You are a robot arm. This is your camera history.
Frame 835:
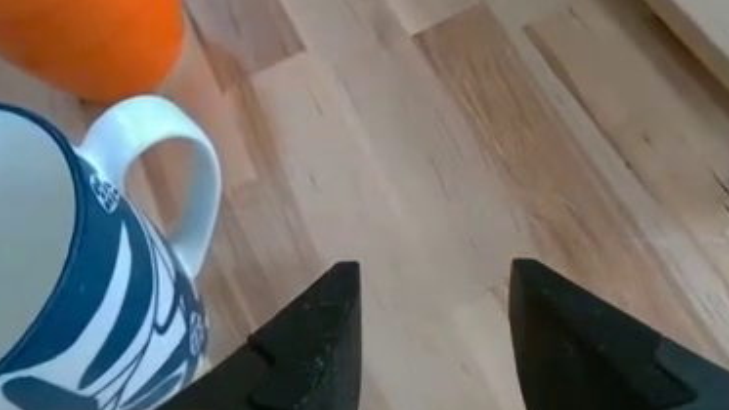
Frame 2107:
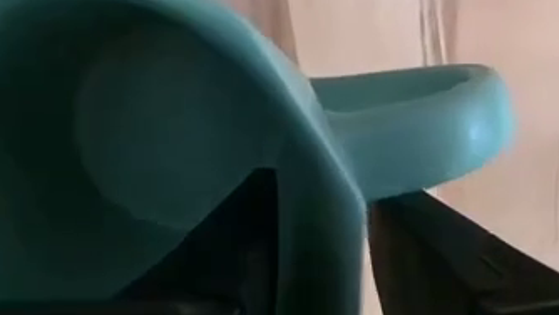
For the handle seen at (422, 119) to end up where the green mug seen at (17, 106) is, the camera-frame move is 8.4 centimeters left, 0.1 centimeters up and 5.0 centimeters forward.
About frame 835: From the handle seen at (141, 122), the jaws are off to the right as seen in the photo.
